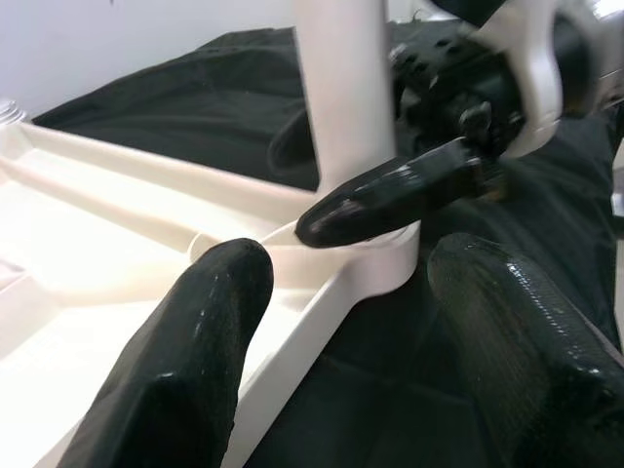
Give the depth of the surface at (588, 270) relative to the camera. I'd estimate 18.6cm.
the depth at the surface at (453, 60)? The surface at (453, 60) sits about 15.1cm away.
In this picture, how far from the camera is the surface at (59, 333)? The surface at (59, 333) sits about 20.6cm away.
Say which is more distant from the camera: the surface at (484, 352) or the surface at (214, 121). Looks like the surface at (214, 121).
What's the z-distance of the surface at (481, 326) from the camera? The camera is 7.4cm from the surface at (481, 326).
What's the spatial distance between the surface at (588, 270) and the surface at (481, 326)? roughly 14.9cm
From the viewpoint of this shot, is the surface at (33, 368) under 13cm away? No
